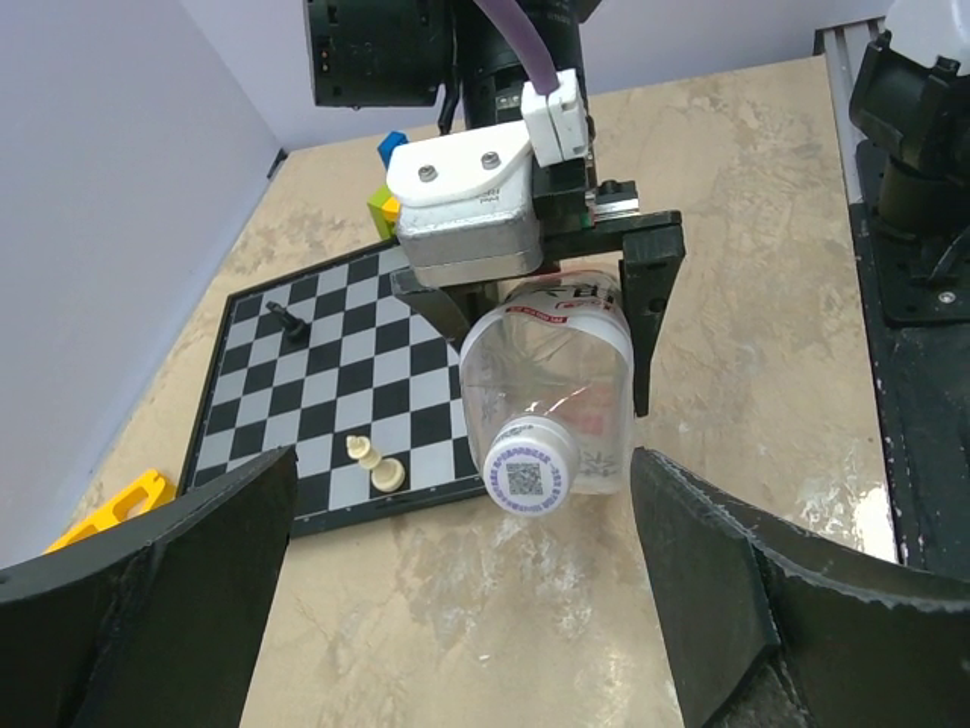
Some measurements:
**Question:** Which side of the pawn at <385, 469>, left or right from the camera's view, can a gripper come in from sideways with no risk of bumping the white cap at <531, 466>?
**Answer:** Left

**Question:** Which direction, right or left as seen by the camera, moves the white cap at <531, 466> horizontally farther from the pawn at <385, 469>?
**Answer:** Right

